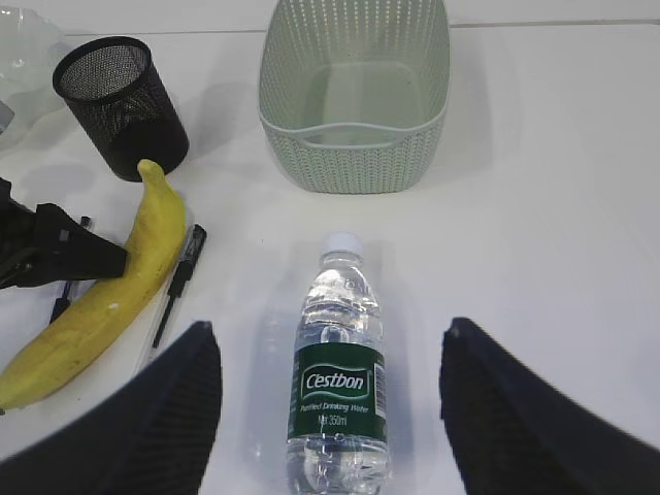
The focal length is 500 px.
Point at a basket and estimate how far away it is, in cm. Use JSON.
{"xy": [354, 79], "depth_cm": 53.5}
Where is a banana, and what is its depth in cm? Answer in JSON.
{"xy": [97, 319], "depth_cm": 37.3}
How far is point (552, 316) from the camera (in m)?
0.369
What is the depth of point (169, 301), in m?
0.404
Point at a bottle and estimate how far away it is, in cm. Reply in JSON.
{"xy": [337, 454], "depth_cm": 28.3}
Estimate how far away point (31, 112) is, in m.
0.516
